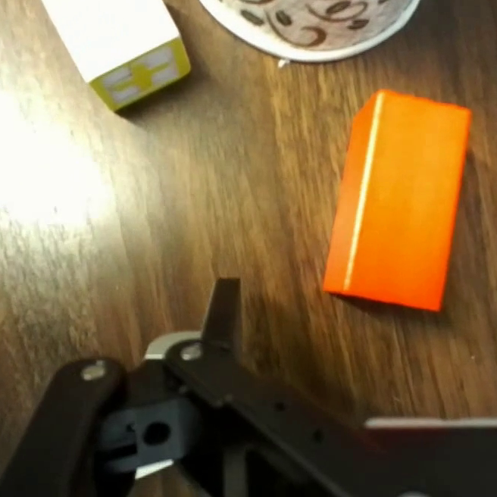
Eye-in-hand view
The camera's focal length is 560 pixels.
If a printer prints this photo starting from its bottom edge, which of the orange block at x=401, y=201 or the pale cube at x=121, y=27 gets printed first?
the orange block
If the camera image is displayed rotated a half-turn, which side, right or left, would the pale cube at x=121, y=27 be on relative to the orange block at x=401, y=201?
right
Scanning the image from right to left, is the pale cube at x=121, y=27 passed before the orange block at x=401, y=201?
no
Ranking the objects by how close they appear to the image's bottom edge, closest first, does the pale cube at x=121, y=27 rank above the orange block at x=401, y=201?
no
